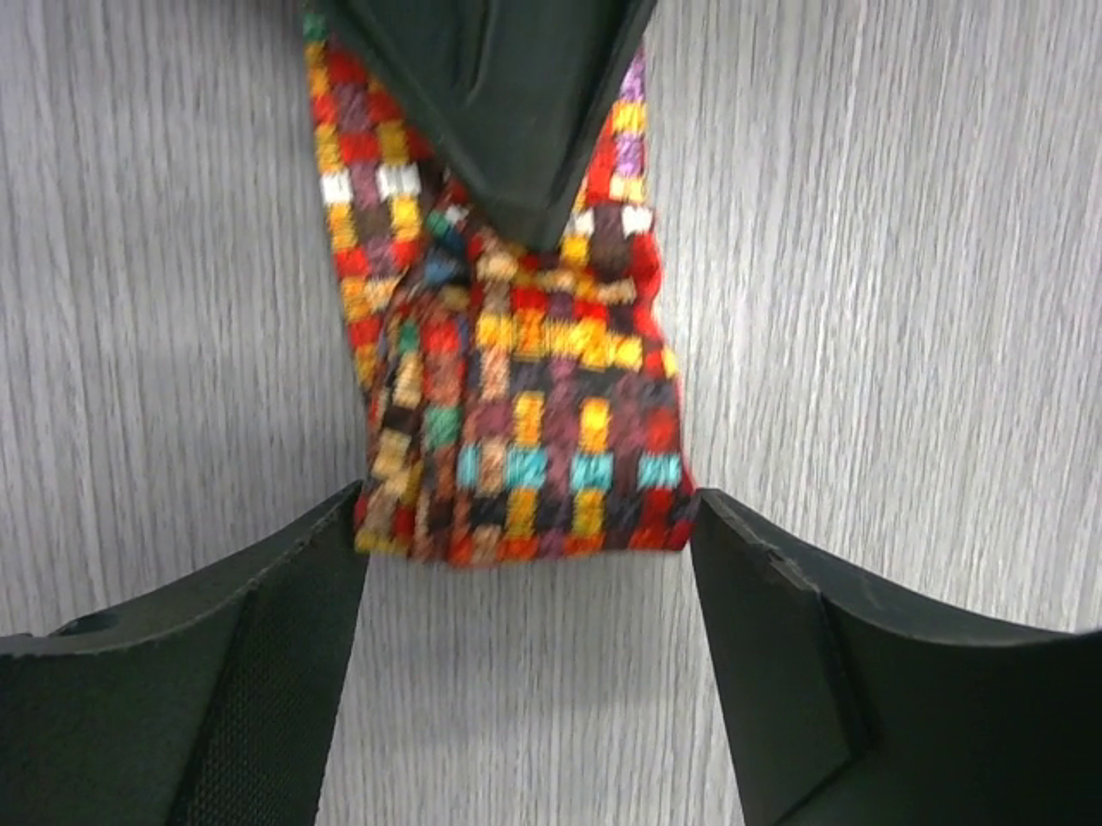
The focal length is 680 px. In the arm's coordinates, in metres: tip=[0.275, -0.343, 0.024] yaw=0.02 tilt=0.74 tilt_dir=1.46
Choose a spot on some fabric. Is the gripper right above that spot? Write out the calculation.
Fabric: pixel (519, 374)
Spot straight below the gripper: (537, 499)
Offset right in the image ~ -0.005 m
Offset up in the image ~ 0.029 m
Image right, in the arm's axes = (cos(yaw), sin(yaw)) = (cos(0.02), sin(0.02)) = (1.000, 0.020)
Image up, in the arm's axes = (-sin(yaw), cos(yaw)) = (-0.020, 1.000)
Move = offset right * image right + offset up * image up = -0.005 * (1.000, 0.020) + 0.029 * (-0.020, 1.000) = (-0.006, 0.029) m
Target = tip + move = (0.275, -0.343) + (-0.006, 0.029) = (0.269, -0.314) m
Distance to move = sqrt((-0.006)**2 + 0.029**2) = 0.030 m
Lined up (within 0.02 m)? 0.030 >= 0.02, so no
